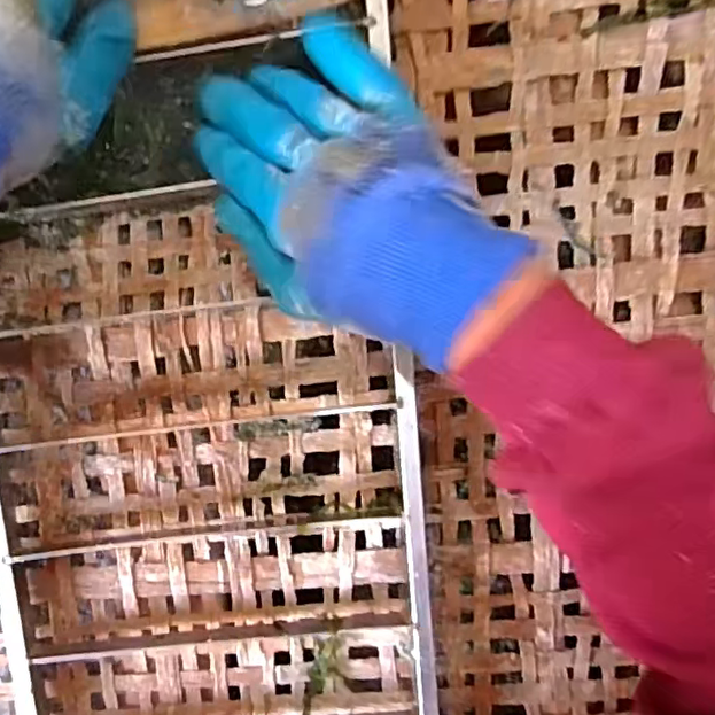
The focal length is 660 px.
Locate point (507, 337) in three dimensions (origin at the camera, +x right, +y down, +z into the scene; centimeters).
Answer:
(5.6, -0.4, 29.3)

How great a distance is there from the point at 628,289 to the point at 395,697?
26.7 cm

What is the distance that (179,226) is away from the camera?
0.379 meters

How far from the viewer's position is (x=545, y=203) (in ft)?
1.328

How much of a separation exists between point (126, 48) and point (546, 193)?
0.231m

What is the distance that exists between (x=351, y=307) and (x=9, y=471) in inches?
8.90

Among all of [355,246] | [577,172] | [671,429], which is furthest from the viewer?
[577,172]

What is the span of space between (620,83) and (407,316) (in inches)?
7.57

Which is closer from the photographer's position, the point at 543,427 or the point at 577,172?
the point at 543,427

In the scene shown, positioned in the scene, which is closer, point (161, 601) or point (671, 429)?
point (671, 429)

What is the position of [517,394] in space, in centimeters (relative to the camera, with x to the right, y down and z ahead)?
(6.0, 1.8, 29.1)

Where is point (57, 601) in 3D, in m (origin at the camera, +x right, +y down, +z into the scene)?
(-0.183, 0.150, 0.358)

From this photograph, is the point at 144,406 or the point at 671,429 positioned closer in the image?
the point at 671,429

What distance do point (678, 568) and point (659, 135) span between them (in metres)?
0.241

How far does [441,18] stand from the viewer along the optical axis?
15.72 inches

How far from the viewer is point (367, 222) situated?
0.984 ft

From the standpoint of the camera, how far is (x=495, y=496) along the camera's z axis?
40.2 centimetres

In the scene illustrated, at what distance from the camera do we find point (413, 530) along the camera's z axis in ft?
1.222

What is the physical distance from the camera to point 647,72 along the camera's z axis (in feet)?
1.350

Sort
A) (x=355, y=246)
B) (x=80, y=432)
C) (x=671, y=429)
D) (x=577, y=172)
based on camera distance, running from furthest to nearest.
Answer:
(x=577, y=172)
(x=80, y=432)
(x=355, y=246)
(x=671, y=429)

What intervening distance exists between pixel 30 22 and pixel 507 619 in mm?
390

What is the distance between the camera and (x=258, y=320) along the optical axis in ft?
1.254

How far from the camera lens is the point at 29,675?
1.095 feet
